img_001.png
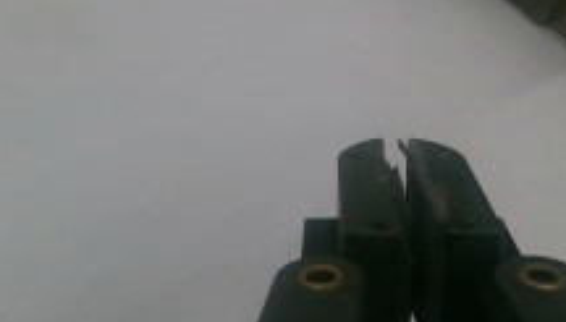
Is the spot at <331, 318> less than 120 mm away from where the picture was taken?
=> yes
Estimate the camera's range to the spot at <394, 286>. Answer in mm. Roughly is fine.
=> 79 mm
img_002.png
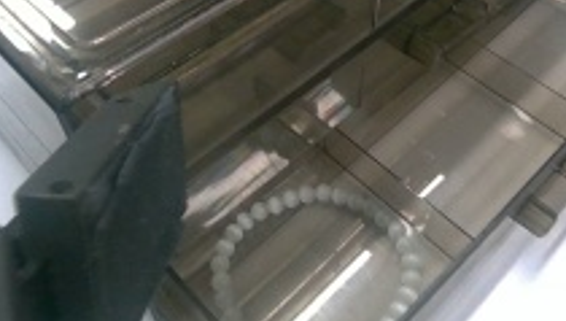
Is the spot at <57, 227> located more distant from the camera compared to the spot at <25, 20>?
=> no
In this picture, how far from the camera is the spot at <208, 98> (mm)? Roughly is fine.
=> 121 mm
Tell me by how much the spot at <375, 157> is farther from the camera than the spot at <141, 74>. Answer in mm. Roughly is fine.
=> 108 mm
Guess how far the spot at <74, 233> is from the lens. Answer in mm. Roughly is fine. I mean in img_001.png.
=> 201 mm
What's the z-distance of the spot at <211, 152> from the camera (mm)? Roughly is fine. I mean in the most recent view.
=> 135 mm
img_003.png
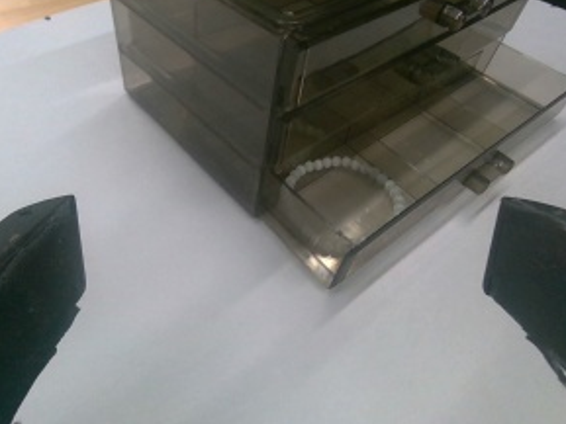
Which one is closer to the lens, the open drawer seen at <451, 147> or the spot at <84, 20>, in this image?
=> the open drawer seen at <451, 147>
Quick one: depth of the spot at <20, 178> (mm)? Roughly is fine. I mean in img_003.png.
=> 219 mm
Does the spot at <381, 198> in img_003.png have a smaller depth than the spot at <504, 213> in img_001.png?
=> no
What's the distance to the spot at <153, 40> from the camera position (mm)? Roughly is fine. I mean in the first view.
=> 265 mm
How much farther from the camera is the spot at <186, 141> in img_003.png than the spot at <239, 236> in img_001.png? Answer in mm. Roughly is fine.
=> 38 mm
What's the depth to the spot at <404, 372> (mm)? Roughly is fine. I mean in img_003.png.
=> 184 mm
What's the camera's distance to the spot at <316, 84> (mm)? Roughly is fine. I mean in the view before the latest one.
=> 153 mm
